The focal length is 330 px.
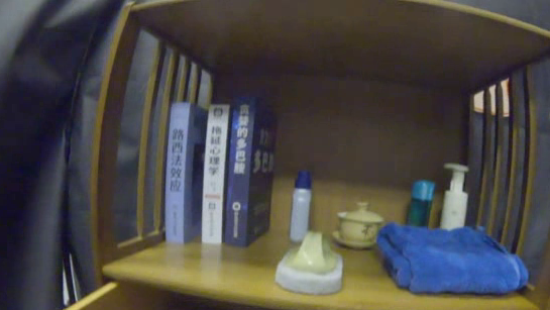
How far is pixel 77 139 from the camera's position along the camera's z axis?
2.185ft

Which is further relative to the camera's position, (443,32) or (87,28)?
(87,28)

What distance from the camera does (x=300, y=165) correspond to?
0.66 meters

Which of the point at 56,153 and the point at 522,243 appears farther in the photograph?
the point at 56,153

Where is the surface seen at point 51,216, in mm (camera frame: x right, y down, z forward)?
(-483, 115, 585)

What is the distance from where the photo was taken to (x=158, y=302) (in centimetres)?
42.2

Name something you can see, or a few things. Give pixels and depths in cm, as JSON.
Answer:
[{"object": "pump bottle", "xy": [455, 196], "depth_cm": 51.9}, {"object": "folded blue towel", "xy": [451, 259], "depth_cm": 31.6}, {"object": "countertop", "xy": [218, 271], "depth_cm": 36.8}, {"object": "lidded ceramic cup", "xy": [358, 225], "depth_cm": 51.5}, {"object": "small white bottle", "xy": [300, 206], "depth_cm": 54.8}]

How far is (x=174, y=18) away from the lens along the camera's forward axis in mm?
429

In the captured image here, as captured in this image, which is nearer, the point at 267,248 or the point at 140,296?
the point at 140,296

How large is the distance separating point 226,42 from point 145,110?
0.19 meters

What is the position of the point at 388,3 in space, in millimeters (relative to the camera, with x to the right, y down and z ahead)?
(127, -224, 352)

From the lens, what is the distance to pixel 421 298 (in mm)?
297

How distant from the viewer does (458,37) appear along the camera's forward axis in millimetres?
390

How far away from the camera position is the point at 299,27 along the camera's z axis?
456mm

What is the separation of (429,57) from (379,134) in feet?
0.71

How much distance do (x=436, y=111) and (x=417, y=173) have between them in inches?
6.15

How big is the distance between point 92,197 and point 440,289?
40.6 cm

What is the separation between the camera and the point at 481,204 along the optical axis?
488 millimetres
